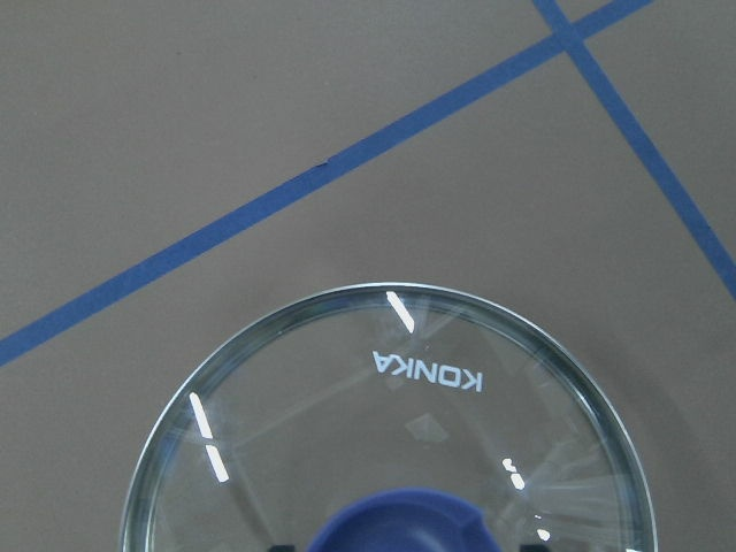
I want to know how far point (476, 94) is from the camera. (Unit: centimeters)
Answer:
25.3 cm
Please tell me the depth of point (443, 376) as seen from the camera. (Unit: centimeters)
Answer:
21.6 cm
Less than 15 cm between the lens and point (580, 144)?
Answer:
nope
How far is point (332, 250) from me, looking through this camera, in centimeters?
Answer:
24.0 cm
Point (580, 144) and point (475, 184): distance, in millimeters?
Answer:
54 mm
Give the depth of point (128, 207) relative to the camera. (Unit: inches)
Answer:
9.4 in
